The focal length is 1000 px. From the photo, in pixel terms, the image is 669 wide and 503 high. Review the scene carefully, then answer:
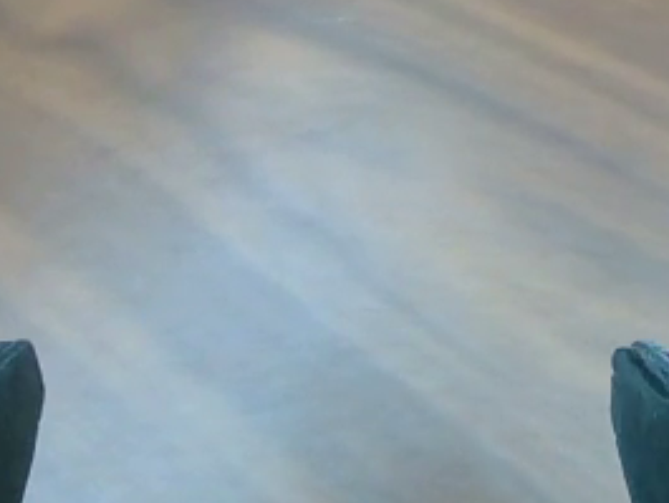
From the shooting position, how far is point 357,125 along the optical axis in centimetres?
29.0

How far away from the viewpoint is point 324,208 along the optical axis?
28.3 centimetres

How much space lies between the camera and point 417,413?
259 millimetres

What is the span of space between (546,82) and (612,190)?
0.124 ft

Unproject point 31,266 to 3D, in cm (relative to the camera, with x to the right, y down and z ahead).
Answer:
(-9.0, 0.4, 29.4)

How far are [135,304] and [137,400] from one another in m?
0.028

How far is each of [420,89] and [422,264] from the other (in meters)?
0.054

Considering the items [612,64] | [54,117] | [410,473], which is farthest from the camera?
[54,117]

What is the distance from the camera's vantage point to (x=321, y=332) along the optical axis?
0.889 feet

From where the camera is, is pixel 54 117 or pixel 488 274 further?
pixel 54 117

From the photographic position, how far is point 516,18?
0.292 metres

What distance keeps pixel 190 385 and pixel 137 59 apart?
0.107 m

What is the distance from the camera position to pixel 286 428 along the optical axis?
10.38 inches

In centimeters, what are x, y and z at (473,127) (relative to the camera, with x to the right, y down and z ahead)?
(3.9, -3.5, 28.3)

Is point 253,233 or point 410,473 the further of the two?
point 253,233

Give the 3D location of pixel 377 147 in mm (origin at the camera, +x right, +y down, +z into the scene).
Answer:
(12, -30, 286)

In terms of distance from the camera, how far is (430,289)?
0.269m

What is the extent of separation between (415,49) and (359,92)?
21 millimetres

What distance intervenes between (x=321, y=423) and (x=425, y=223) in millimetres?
62

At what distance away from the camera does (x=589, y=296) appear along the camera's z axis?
0.261 meters

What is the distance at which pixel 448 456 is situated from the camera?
25.4cm

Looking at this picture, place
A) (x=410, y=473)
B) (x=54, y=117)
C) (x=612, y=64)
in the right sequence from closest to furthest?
(x=410, y=473) → (x=612, y=64) → (x=54, y=117)

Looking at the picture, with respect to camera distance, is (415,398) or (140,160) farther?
(140,160)
